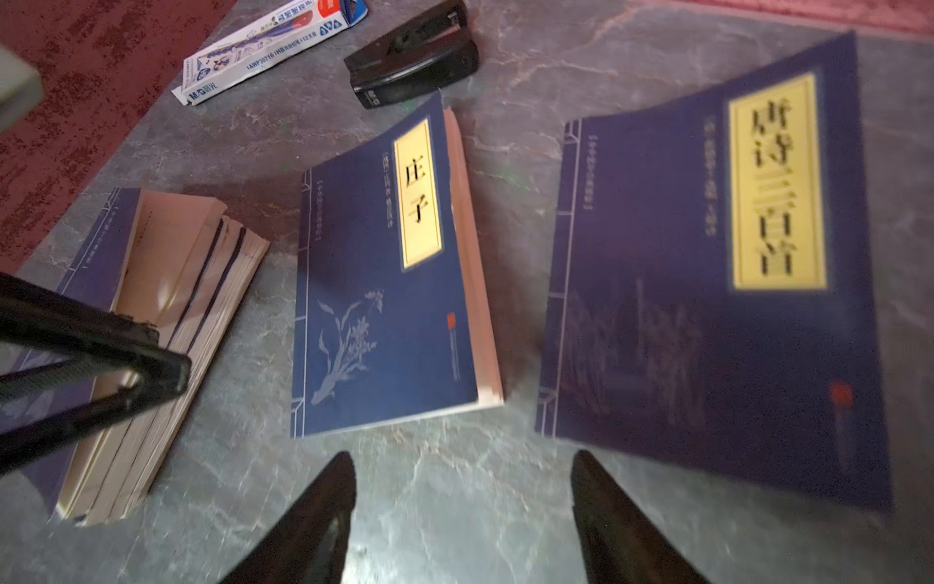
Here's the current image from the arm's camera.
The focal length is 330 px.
### Is the white pen box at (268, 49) on the left or right of the gripper as seen in the photo?
Left

### Identify the one nearer the gripper fingertips: the purple-blue book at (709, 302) or the black stapler.
The purple-blue book

### Would a 400 millimeters advance of the TCP along its approach vector fall short of the white pen box? Return a boolean.
False

